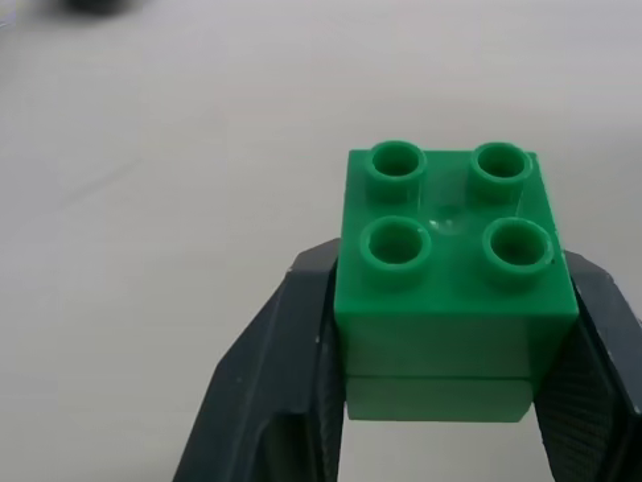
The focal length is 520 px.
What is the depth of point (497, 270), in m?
0.068
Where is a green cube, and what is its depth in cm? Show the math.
Location: (456, 308)
Edges: (337, 280), (570, 283)
Apparent size = √((570 - 337)² + (283 - 280)²) = 233 px
Actual size ≈ 3.2 cm
Depth = focal length × actual size / apparent size = 520 × 3.2 / 233 = 7.1 cm
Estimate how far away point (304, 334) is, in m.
0.065
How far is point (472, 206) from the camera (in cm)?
8.0
